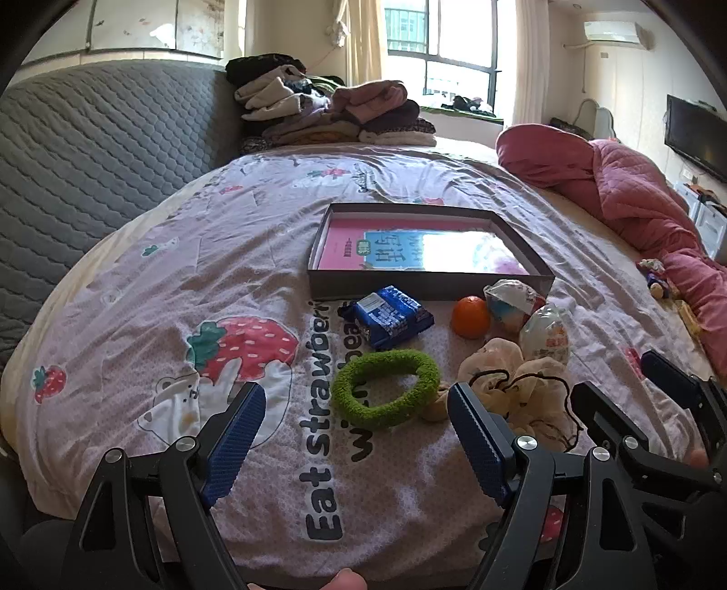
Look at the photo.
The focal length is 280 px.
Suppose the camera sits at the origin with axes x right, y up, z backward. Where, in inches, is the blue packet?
[1.0, -0.2, -9.6]
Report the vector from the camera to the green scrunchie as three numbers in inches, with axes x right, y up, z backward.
[0.9, -1.6, -8.5]
